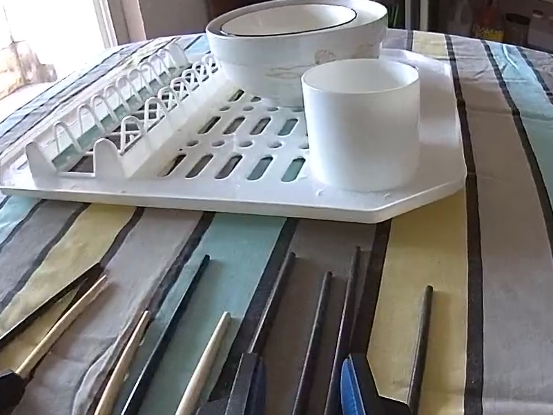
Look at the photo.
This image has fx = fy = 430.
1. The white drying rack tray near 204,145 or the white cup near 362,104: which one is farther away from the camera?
The white drying rack tray.
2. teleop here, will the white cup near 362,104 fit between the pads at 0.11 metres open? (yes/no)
Yes.
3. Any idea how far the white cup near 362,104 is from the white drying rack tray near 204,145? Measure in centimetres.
Roughly 14.8 centimetres.
